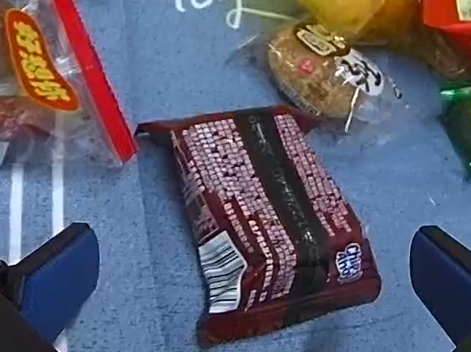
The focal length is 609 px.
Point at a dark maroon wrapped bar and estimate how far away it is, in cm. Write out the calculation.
Location: (264, 208)
Endpoints: (231, 112), (294, 324)
Apparent size = √((294 − 231)² + (324 − 112)²) = 221 px
True size ≈ 7.5 cm
Depth = focal length × true size / apparent size = 609 × 7.5 / 221 = 20.7 cm
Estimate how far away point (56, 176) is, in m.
0.188
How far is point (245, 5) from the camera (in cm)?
29.1
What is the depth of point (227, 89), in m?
0.250
